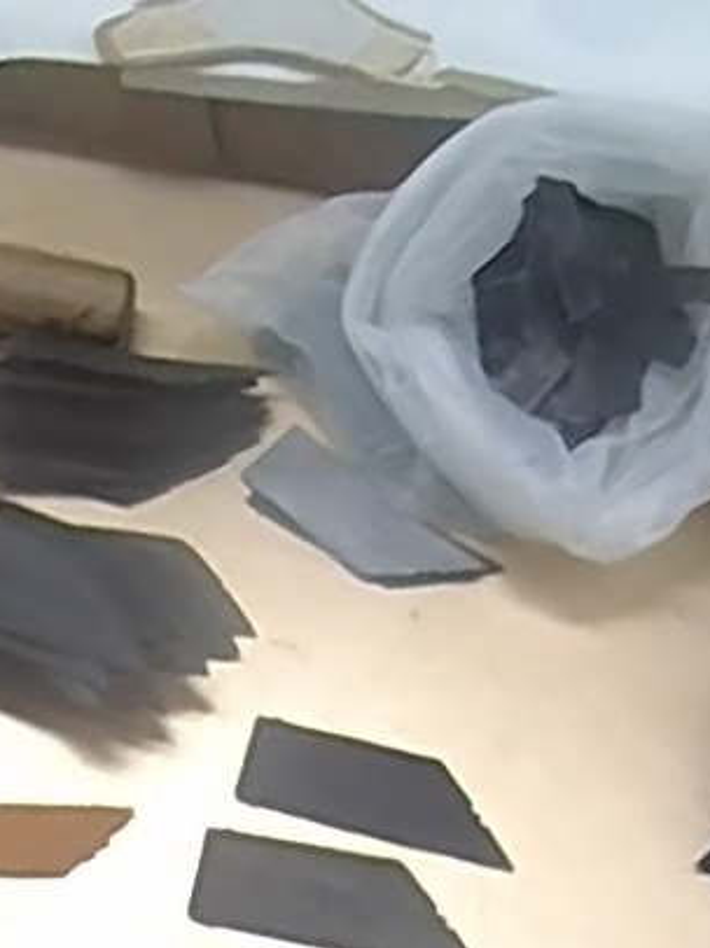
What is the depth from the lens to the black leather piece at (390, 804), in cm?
36.4
